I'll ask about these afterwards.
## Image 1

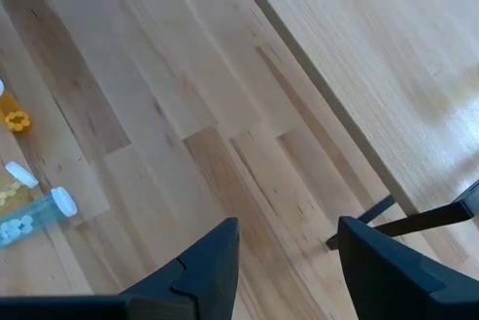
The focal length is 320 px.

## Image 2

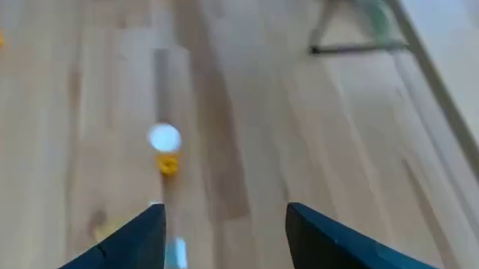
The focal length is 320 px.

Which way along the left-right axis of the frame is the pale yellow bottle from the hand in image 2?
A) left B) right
A
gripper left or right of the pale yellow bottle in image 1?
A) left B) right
B
